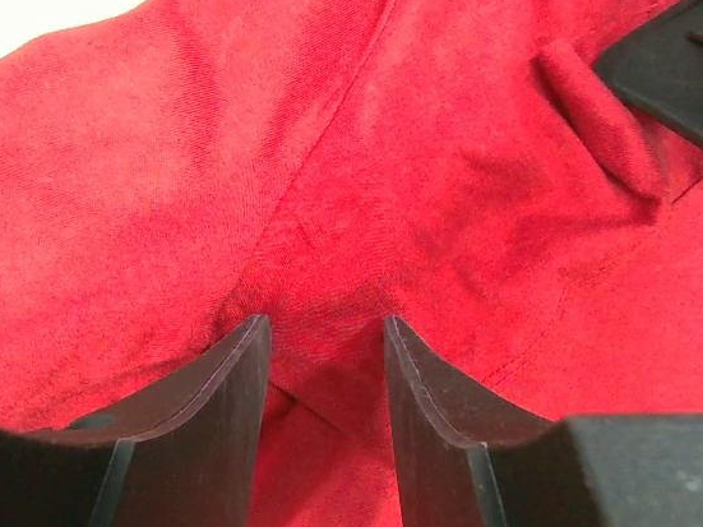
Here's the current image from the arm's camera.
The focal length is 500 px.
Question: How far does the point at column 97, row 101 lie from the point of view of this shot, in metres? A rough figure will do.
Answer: 0.14 metres

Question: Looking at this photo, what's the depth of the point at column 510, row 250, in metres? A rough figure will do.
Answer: 0.17 metres

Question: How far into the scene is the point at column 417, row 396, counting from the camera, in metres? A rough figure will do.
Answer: 0.09 metres

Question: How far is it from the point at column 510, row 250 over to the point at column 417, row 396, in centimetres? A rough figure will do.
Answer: 10 centimetres

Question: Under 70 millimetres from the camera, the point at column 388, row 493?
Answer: no

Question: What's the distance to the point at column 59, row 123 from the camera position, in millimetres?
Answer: 135 millimetres

